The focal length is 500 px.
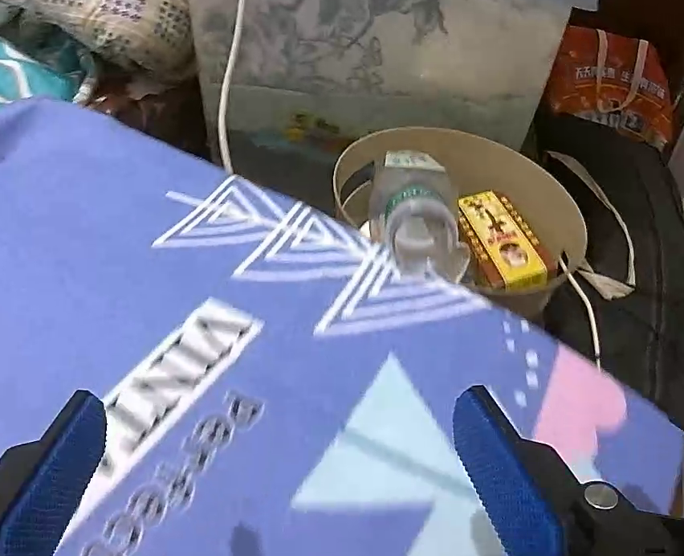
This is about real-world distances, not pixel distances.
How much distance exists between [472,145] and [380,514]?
1.196ft

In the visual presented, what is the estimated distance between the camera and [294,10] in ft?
1.451

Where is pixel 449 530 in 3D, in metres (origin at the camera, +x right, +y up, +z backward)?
(0.046, -0.101, -0.178)

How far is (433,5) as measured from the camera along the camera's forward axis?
15.86 inches

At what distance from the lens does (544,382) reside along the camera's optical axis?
230 millimetres

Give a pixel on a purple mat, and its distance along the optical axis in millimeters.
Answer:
(55, 333), 229 millimeters

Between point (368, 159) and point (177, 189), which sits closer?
point (177, 189)

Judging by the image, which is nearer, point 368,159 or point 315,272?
point 315,272

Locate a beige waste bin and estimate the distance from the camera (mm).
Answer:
(553, 204), 410 mm

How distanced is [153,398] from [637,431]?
0.790 feet

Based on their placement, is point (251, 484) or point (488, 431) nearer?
point (488, 431)

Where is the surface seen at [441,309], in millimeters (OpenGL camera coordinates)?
(53, -17, -259)

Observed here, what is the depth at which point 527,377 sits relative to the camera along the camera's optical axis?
23.2cm

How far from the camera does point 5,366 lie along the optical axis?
0.209 meters

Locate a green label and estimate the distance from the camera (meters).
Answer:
[413, 162], 0.348 meters

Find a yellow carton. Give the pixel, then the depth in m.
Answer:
[505, 252], 0.388 m

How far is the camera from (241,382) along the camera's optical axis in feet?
0.725

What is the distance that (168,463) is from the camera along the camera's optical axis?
0.613 feet

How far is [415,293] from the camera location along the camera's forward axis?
10.45 inches

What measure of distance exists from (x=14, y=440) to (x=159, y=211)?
0.182m

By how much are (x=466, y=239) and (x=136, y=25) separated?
43.3cm
